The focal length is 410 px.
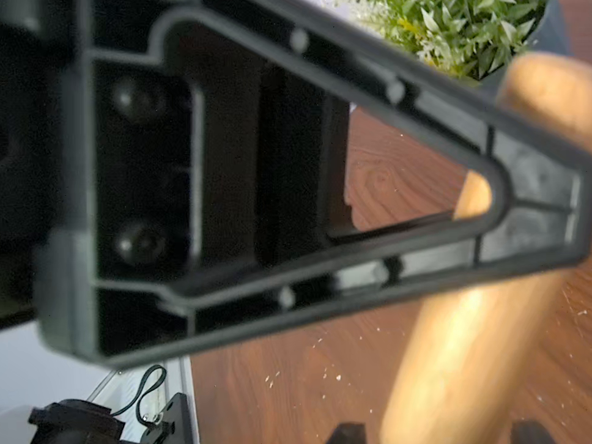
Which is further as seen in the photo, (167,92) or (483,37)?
(483,37)

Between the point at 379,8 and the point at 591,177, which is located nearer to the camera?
the point at 591,177

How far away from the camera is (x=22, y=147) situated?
8.2cm

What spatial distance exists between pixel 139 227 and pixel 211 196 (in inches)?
0.47

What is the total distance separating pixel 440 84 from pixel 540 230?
0.093ft

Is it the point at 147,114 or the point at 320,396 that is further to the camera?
the point at 320,396

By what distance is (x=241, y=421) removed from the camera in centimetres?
46.0

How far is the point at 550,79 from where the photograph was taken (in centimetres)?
6.4

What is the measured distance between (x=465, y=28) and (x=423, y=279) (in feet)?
0.700

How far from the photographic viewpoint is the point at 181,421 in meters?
0.525

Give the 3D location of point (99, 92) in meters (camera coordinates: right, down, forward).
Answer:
(-0.028, -0.019, 0.074)

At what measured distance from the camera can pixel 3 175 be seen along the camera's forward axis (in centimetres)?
8.1

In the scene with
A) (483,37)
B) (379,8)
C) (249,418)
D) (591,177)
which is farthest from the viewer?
(249,418)

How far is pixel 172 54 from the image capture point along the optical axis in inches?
2.84

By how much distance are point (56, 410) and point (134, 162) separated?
1.442 feet

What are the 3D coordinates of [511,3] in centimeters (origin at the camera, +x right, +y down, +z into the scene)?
(13.0, -12.5, 22.3)

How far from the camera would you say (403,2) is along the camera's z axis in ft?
0.790

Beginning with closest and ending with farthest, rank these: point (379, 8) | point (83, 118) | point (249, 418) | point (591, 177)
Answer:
point (591, 177)
point (83, 118)
point (379, 8)
point (249, 418)

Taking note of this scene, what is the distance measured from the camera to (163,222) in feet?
0.272

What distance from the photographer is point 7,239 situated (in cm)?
8.3

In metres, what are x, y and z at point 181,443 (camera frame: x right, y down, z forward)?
(-0.113, 0.221, 0.501)

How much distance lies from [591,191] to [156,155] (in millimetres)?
75
